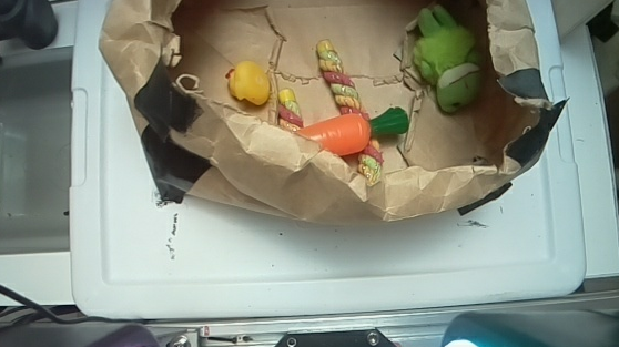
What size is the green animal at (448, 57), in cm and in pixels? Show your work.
Physical span ~ 7.9 cm
Opposite edges: (422, 10), (472, 100)
Span in the image = sqrt((472 - 422)**2 + (100 - 10)**2) = 103 px
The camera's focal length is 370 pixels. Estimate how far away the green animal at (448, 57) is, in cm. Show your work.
Distance = focal length * physical span / span in the image = 370 * 7.9 / 103 = 28.4 cm
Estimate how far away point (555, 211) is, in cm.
29.0
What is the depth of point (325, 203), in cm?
18.6
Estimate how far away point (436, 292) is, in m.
0.286
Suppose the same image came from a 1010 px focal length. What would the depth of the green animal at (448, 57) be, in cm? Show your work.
Distance = focal length * physical span / span in the image = 1010 * 7.9 / 103 = 77.5 cm
